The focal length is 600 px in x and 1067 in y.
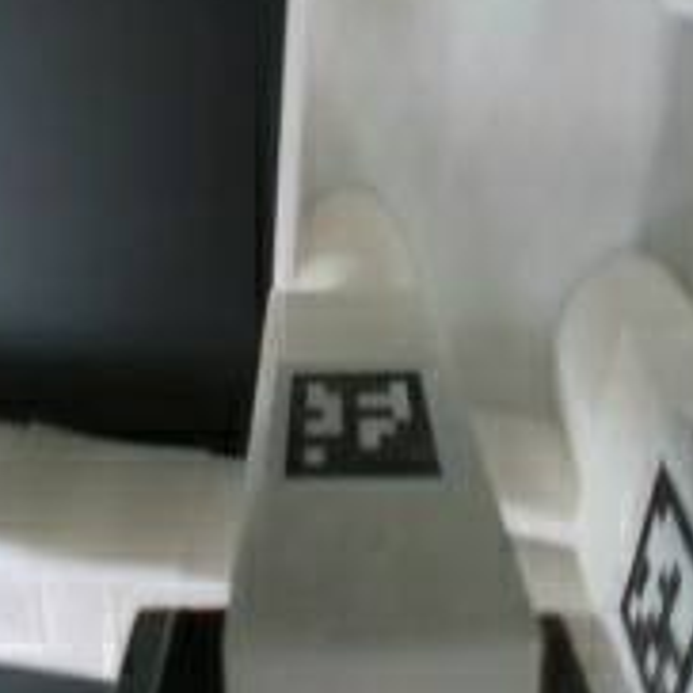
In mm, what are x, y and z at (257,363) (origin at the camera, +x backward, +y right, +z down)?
(-164, -25, 3)

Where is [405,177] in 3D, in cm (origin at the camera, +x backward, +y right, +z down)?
(-14.7, 1.4, -2.3)

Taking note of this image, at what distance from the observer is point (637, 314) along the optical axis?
0.423ft

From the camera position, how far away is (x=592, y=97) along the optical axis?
14.1 cm

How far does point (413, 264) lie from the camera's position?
5.99 inches

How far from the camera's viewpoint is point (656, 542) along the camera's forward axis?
0.353 feet

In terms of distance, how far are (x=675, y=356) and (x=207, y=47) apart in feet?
0.356

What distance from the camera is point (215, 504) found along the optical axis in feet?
0.522

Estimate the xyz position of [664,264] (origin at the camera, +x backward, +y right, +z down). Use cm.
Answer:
(-15.0, 7.7, -1.1)

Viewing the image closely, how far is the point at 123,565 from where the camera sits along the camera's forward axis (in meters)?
0.145

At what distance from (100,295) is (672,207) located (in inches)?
5.70

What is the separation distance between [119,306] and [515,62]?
107 millimetres

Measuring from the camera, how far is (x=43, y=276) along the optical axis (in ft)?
0.524

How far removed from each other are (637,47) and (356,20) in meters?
0.063

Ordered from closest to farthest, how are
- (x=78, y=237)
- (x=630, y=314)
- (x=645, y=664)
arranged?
(x=645, y=664)
(x=630, y=314)
(x=78, y=237)

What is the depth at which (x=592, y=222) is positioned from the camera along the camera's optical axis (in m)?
0.148

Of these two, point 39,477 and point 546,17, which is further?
point 39,477

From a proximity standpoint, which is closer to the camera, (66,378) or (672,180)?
(672,180)

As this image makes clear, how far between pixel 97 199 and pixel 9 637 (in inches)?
2.62

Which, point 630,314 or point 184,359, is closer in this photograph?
point 630,314

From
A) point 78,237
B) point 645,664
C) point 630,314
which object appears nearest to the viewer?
point 645,664

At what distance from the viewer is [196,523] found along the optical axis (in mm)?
155

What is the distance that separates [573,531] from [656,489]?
1.07 inches
